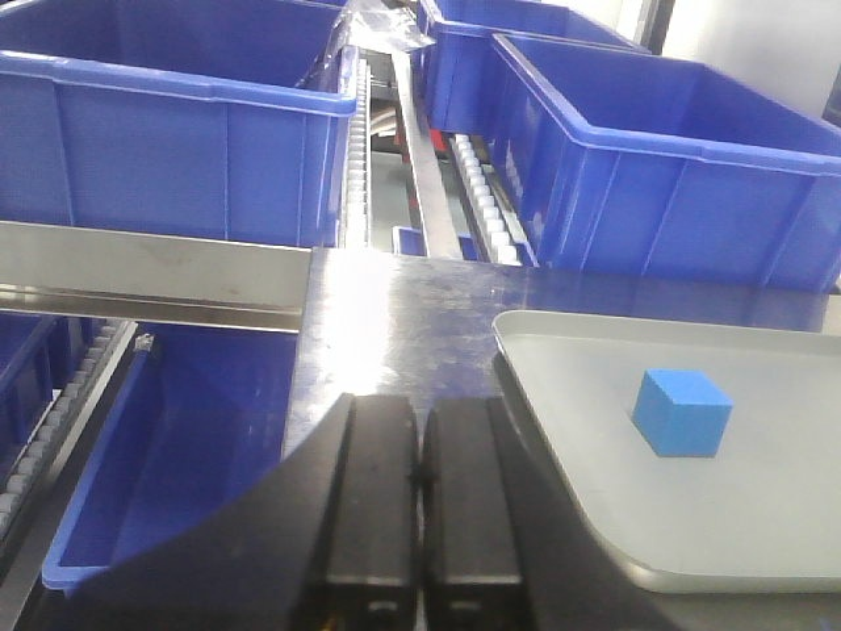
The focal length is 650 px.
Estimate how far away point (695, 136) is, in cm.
95.6
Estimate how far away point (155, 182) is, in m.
0.558
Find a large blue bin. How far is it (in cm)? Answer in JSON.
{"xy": [644, 164], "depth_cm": 58.7}
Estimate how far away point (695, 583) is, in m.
0.273
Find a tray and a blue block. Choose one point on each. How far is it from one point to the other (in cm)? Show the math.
Tray: pixel (743, 519), depth ≈ 32.6 cm
Blue block: pixel (681, 410), depth ≈ 35.0 cm
Offset in the image plane ≈ 5.4 cm
Depth offset = 35.0 − 32.6 = 2.4 cm
Distance = √(offset in the image plane² + depth offset²) = √(5.4² + 2.4²) = 5.9 cm
